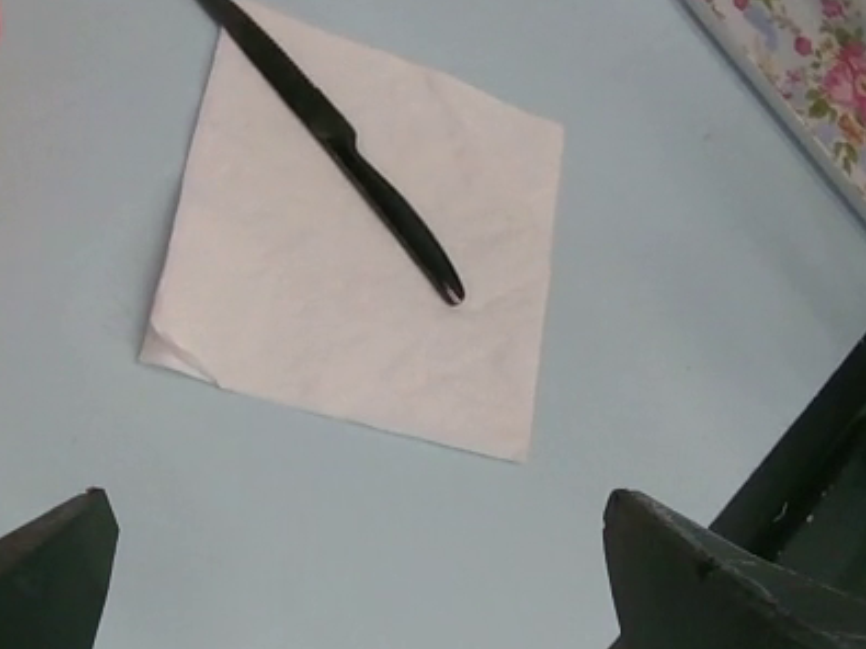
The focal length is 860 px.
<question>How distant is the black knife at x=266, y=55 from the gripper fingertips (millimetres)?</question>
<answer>352 mm</answer>
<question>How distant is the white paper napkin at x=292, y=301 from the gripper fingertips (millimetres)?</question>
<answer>278 mm</answer>
